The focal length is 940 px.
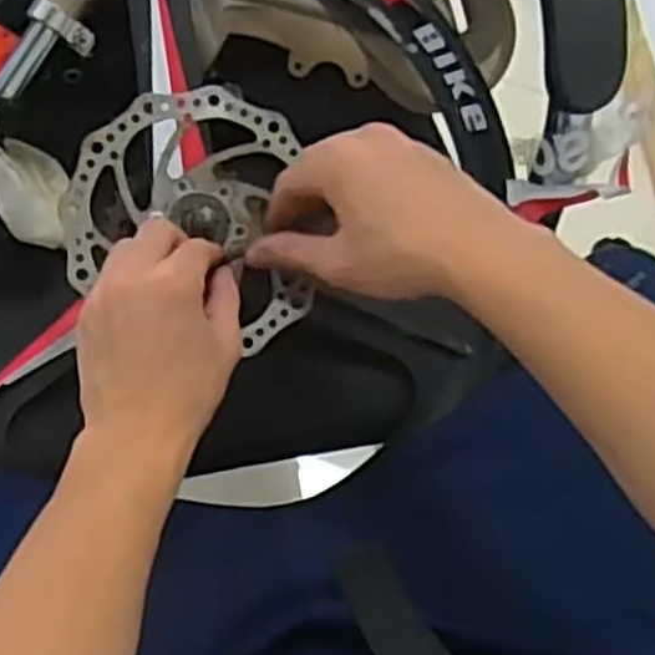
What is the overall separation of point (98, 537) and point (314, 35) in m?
0.51

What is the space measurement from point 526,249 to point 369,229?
0.248ft

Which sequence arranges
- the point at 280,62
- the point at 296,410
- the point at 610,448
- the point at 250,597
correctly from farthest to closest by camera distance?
1. the point at 280,62
2. the point at 296,410
3. the point at 250,597
4. the point at 610,448

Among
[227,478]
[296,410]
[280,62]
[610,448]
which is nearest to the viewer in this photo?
[610,448]

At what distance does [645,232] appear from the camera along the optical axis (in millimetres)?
1291

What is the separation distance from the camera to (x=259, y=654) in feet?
1.50

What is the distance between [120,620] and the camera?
35.3cm

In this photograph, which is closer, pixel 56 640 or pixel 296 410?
pixel 56 640

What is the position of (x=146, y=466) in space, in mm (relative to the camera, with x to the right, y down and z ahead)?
(-82, 63, 412)

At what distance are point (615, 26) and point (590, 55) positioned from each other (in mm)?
20

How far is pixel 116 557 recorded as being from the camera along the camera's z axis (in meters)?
0.36

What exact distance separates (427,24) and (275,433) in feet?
0.91

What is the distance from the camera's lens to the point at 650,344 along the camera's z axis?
0.37 meters

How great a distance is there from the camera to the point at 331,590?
482mm

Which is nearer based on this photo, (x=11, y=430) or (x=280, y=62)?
(x=11, y=430)

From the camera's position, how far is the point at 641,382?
0.37m

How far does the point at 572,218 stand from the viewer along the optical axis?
4.265 feet

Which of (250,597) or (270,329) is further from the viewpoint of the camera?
(270,329)

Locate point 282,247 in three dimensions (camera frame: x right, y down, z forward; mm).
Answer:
(-25, -42, 497)

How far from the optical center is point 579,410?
1.282 ft

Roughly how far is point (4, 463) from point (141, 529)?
201mm

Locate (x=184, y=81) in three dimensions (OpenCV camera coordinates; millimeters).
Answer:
(-90, -152, 587)

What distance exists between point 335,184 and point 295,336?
15.6cm
